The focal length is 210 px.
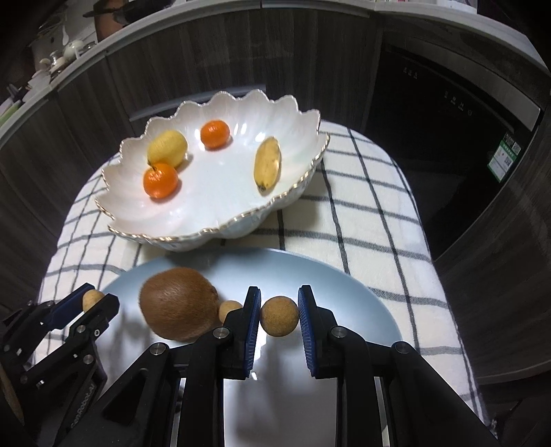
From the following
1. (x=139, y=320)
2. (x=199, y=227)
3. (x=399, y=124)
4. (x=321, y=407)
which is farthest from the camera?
(x=399, y=124)

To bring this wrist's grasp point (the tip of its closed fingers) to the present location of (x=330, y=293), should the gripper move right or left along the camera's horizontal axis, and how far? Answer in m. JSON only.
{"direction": "right", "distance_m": 0.041}

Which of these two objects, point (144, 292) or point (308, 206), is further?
point (308, 206)

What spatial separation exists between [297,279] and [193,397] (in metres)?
0.142

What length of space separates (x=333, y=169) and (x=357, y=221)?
0.292 feet

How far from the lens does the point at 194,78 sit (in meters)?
0.563

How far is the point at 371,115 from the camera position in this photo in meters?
0.681

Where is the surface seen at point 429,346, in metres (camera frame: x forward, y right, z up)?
(0.142, 0.141, -0.103)

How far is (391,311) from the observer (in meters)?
0.169

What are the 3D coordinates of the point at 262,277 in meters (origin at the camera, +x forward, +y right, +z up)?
(0.183, -0.014, -0.036)

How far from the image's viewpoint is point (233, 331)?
0.252 ft

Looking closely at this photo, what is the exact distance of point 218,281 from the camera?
0.184 m

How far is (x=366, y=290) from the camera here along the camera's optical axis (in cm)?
15.7

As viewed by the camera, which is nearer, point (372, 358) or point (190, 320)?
point (372, 358)

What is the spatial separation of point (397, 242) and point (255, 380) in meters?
0.198

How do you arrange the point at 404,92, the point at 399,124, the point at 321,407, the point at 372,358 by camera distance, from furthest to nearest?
the point at 399,124
the point at 404,92
the point at 321,407
the point at 372,358

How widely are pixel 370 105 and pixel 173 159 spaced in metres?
0.765

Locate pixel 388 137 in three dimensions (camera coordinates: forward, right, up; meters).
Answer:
(0.701, 0.440, 0.399)

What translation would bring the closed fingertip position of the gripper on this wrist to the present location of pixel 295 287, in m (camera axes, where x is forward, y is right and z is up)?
(0.048, 0.013, -0.007)

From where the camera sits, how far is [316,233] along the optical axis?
0.719 feet

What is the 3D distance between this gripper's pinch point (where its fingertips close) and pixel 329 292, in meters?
0.058

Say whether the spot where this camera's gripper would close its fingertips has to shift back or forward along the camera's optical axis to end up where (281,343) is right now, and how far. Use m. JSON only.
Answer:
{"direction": "forward", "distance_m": 0.028}

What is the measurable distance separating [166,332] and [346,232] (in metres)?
0.194

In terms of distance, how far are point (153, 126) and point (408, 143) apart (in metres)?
0.914

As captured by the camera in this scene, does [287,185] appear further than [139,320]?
Yes

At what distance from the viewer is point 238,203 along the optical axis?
0.236 m

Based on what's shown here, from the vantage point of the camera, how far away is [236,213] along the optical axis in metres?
0.227
